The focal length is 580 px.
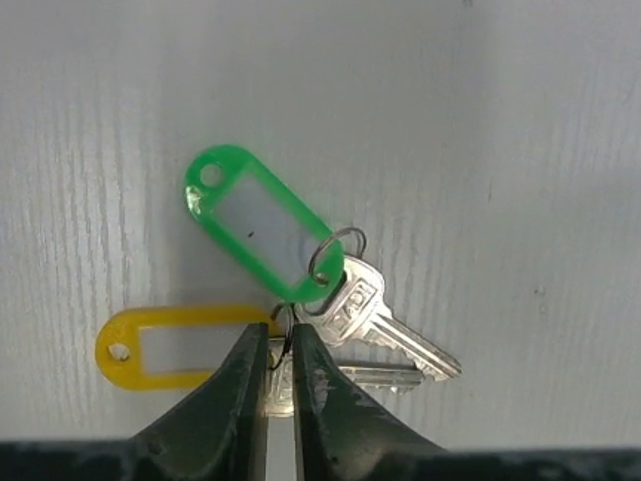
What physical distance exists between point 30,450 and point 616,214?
16.8cm

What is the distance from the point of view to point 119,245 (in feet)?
0.474

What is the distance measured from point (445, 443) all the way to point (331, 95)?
0.341ft

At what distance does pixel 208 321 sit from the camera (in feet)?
0.496

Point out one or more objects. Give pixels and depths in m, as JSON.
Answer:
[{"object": "yellow tag", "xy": [177, 346], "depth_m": 0.151}, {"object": "green tag", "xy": [257, 224], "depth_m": 0.148}]

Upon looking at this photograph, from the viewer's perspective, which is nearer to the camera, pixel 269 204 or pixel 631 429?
pixel 269 204

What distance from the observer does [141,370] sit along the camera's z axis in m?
0.150

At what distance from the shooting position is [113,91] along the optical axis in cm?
13.9

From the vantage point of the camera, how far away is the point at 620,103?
0.161 m

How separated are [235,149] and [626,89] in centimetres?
10.7

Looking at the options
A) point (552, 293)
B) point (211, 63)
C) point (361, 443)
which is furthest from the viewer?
point (552, 293)

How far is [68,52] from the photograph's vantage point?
5.34 inches

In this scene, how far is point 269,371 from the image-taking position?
0.509 feet

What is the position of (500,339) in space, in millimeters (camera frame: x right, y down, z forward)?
(51, 28, 167)

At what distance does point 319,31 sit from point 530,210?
2.91 inches

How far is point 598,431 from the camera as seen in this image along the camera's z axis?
0.177 m

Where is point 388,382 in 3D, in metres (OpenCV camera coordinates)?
(0.019, 0.040, 0.162)
